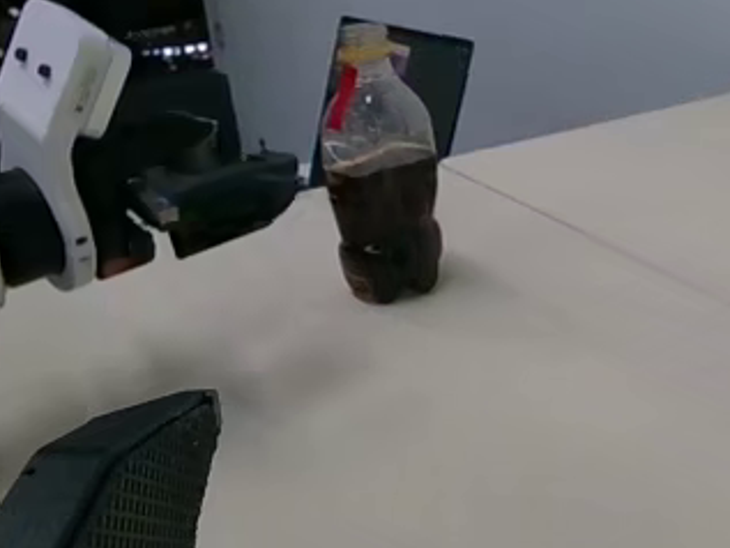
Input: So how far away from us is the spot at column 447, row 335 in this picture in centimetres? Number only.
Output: 48
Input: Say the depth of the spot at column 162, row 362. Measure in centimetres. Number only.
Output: 48
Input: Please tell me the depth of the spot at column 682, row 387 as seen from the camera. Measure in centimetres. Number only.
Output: 41
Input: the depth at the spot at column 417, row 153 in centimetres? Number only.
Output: 50
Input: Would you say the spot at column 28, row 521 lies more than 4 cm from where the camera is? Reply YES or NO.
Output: YES
